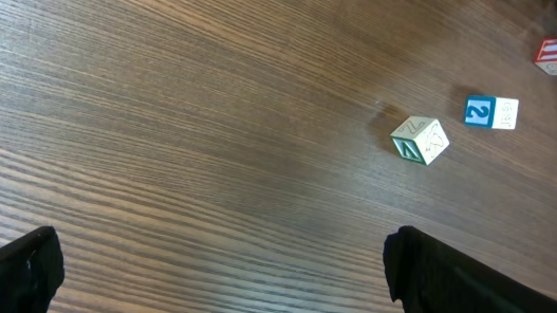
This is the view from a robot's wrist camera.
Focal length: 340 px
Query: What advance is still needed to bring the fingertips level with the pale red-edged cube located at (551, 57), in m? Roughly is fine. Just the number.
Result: 0.28
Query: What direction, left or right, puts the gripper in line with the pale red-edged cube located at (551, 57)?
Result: right
